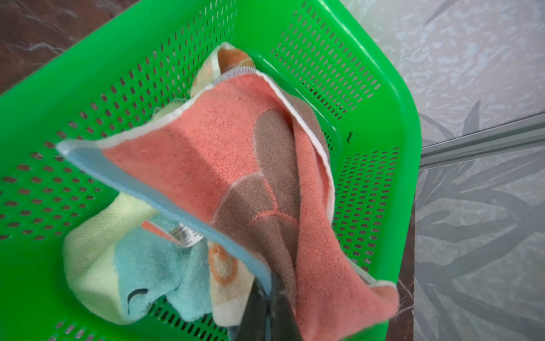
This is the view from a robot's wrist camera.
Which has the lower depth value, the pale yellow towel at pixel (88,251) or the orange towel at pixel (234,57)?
The pale yellow towel

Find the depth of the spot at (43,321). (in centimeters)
12.8 cm

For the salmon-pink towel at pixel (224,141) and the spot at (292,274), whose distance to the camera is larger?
The salmon-pink towel at pixel (224,141)

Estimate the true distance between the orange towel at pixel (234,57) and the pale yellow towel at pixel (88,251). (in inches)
8.3 in

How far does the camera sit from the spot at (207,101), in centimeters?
14.6 cm

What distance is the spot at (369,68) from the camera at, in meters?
0.229 m

